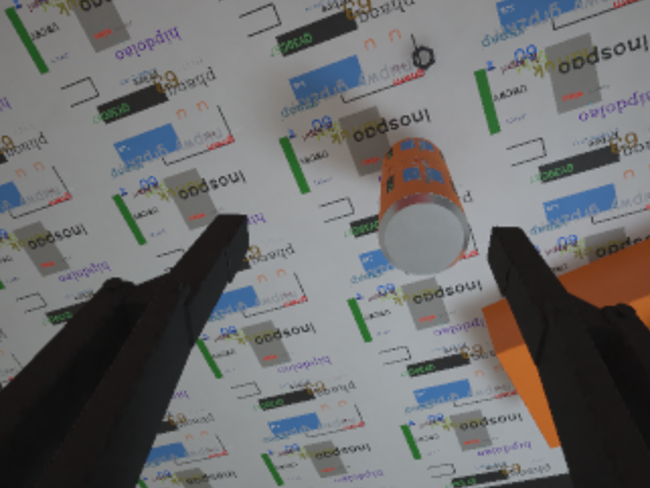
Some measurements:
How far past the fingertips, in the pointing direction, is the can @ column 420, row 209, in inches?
3.5 inches

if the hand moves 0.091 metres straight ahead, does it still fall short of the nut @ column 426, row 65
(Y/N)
Y

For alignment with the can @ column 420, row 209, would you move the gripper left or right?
right

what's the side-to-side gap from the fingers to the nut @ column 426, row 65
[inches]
right by 1.6 inches

